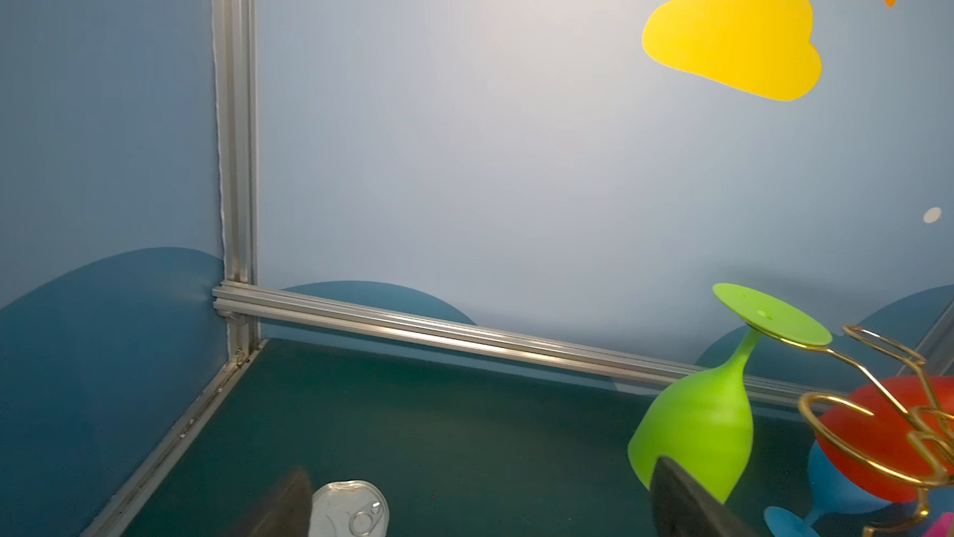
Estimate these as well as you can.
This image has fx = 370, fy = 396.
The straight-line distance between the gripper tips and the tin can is 30 cm.
